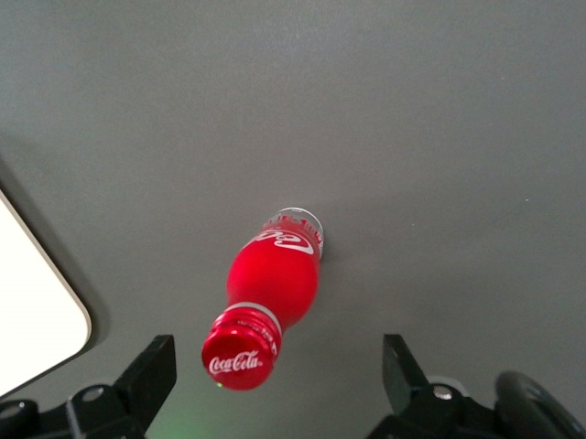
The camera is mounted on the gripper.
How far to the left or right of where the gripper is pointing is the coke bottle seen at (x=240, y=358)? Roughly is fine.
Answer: left: 1 centimetre
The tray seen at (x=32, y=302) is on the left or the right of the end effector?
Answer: left
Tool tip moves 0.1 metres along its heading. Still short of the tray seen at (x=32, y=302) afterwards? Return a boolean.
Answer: true
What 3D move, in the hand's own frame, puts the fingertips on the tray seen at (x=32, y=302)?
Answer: left: 0.247 metres, then down: 0.050 metres, then forward: 0.176 metres
